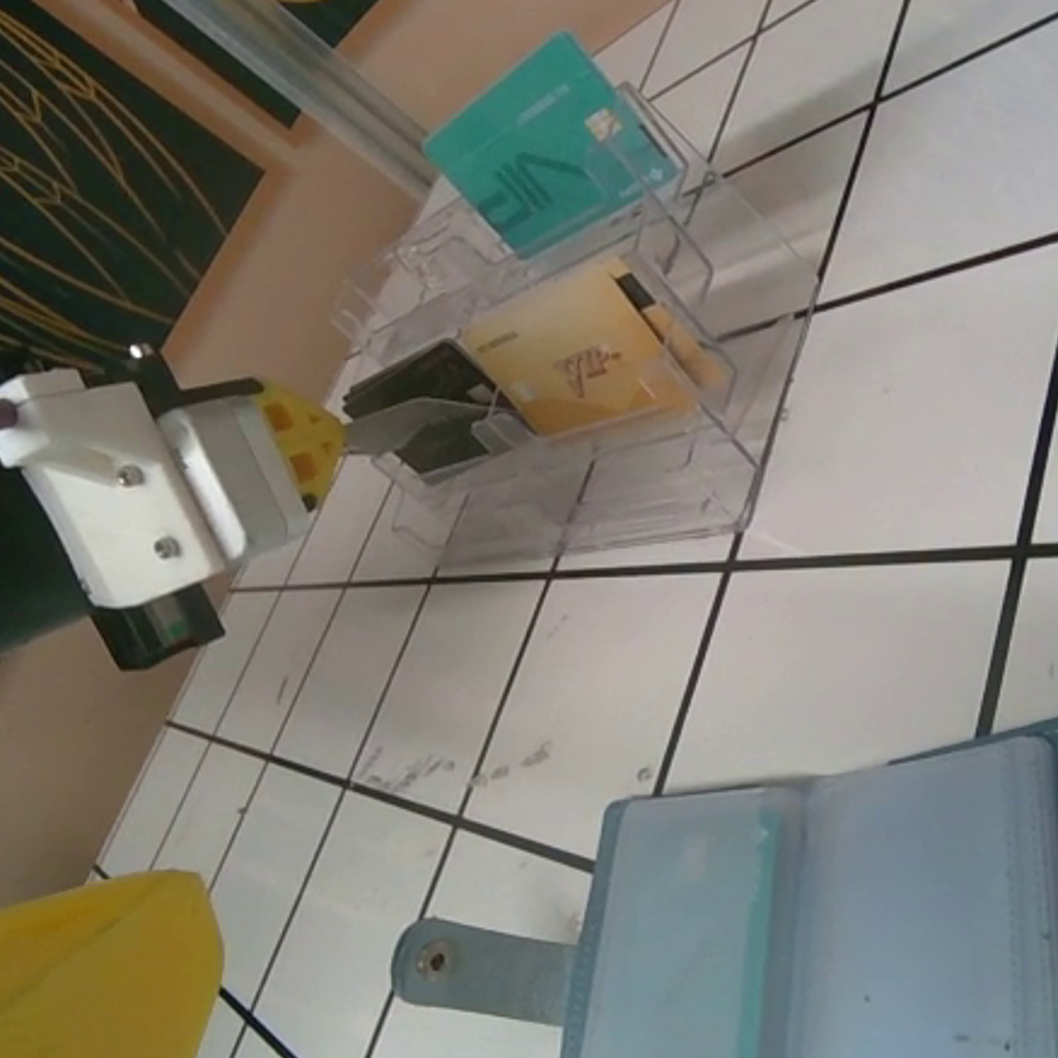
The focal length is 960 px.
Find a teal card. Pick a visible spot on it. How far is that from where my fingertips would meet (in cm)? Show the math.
Where the fingertips would meet: at (682, 915), depth: about 9.3 cm
Teal card: at (547, 153), depth: about 30.7 cm
Forward = object depth - fingertip depth = 30.7 - 9.3 = 21.4 cm
Right of the fingertips: about -3.9 cm
Down from the fingertips: about -16.7 cm
Total distance = sqrt(forward^2 + right^2 + down^2) = sqrt(21.4^2 + (-3.9)^2 + (-16.7)^2) = 27.4 cm
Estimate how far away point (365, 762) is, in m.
0.420
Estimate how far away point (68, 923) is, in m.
0.078
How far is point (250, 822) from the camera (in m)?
0.479
